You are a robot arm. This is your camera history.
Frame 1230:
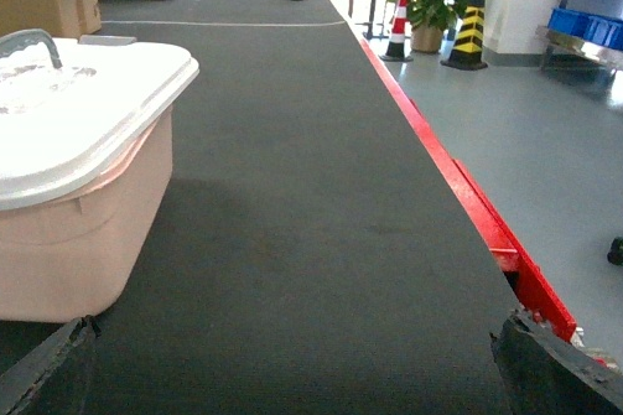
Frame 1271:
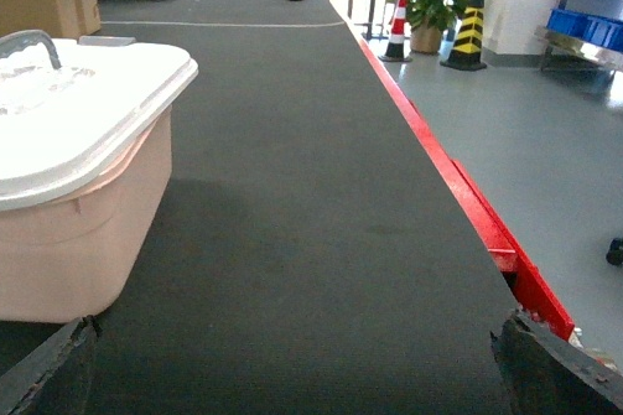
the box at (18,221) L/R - left
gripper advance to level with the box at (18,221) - 0.207 m
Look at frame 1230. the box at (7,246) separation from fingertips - 0.305 m
